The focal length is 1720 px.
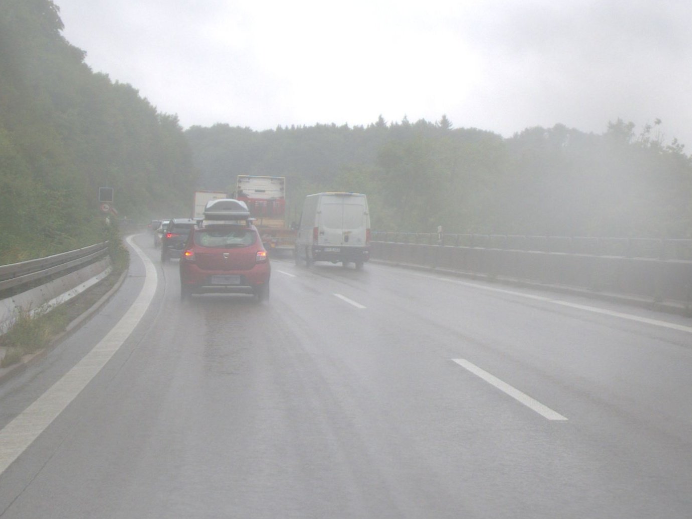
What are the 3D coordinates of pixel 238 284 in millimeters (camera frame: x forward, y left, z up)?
(31860, 1987, -461)

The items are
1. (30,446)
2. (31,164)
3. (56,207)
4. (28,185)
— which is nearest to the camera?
(30,446)

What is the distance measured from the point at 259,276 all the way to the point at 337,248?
25.5 m

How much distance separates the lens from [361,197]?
187ft

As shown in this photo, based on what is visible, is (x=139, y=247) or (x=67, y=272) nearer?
(x=67, y=272)

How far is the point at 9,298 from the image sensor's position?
21.7m

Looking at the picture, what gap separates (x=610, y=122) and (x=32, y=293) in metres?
11.8

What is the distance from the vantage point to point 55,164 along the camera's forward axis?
62387 mm

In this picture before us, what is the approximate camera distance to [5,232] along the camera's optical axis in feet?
113

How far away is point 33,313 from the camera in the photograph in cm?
2009

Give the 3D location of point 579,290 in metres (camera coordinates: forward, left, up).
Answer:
(37.75, -5.09, -0.66)

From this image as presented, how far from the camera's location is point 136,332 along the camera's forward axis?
23699 millimetres

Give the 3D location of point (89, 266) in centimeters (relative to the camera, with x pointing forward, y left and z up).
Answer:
(3562, 532, -14)

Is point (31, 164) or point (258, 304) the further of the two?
point (31, 164)

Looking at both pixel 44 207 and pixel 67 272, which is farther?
pixel 44 207

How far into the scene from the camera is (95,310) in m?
27.0

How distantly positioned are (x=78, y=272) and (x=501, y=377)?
614 inches

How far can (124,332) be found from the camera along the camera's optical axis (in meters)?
23.7

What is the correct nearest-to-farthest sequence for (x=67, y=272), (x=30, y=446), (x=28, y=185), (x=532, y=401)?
(x=30, y=446), (x=532, y=401), (x=67, y=272), (x=28, y=185)

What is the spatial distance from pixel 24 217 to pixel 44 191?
10.0 metres

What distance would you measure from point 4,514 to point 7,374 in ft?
23.4

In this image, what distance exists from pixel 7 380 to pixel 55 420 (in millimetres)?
2615

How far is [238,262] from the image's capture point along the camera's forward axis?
105 ft
